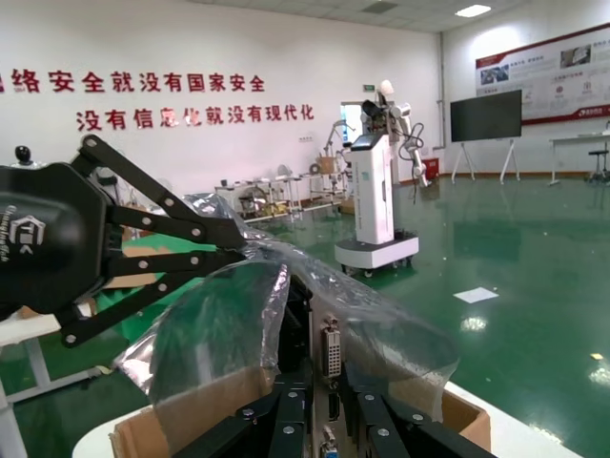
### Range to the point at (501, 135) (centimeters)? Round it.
Approx. 659 centimeters

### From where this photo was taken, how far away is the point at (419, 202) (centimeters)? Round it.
Approx. 631 centimeters

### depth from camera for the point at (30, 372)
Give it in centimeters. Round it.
Approx. 223 centimeters

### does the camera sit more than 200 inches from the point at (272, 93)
Yep

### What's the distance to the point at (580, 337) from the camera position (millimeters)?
Approx. 1998 millimeters

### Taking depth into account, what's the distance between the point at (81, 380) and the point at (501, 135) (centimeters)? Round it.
Approx. 700 centimeters

